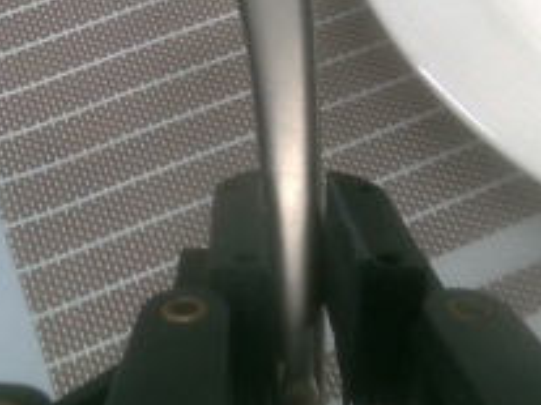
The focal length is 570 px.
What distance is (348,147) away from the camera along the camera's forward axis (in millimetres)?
159

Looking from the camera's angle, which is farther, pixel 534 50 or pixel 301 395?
pixel 534 50

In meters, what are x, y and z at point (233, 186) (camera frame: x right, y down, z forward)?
(-0.006, -0.003, 0.098)

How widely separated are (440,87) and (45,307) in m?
0.111

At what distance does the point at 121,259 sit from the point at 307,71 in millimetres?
78

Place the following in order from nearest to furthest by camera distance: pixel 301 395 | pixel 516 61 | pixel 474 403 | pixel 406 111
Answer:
pixel 474 403, pixel 301 395, pixel 516 61, pixel 406 111

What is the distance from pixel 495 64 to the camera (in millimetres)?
136

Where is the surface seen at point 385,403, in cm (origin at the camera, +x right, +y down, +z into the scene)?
(1.6, 2.8, 8.0)

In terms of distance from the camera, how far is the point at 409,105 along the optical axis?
16.3 cm

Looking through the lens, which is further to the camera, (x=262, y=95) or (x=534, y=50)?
(x=534, y=50)

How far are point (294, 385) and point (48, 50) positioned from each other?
12.5 centimetres

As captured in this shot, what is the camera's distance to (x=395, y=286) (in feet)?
0.247

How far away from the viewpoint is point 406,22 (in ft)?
0.435

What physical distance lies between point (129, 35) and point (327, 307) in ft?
0.362

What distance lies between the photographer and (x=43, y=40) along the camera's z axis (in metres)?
0.163

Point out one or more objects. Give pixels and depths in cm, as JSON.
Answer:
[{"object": "metal utensil", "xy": [275, 79], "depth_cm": 9.8}]

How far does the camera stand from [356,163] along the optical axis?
15.8cm

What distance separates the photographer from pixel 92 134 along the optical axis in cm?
15.7
